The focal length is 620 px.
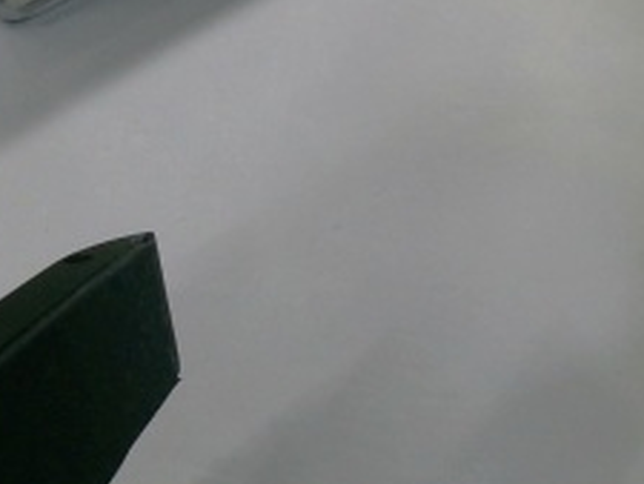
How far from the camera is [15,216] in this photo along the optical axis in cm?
17.1

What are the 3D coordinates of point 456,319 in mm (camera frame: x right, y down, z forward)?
(29, 17, 130)

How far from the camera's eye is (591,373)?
11.7 cm

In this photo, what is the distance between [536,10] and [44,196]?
0.141m

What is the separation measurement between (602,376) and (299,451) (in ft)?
0.205

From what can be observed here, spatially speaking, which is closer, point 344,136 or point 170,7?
point 344,136

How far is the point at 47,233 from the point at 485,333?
11.0 cm

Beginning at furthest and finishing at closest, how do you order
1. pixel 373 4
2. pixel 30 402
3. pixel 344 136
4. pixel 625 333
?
pixel 373 4 > pixel 344 136 > pixel 625 333 > pixel 30 402

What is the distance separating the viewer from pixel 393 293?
0.136 m

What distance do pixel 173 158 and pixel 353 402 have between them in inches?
3.25

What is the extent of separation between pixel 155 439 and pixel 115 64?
0.113 m

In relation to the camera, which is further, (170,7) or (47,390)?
(170,7)

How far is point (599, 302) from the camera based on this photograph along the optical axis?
4.90 inches

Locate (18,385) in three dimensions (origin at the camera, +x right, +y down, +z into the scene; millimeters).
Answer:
(-30, 15, 68)

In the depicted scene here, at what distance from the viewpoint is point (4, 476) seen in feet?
0.214

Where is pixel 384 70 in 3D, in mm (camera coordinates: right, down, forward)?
(18, -47, 171)

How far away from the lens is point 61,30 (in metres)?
0.207

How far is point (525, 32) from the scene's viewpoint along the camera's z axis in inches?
6.62

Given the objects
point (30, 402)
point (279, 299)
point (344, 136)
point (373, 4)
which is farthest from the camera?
point (373, 4)

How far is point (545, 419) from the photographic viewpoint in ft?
0.377

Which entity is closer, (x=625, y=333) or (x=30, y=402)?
(x=30, y=402)

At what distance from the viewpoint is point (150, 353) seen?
3.61 inches

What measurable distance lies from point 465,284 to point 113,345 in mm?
76
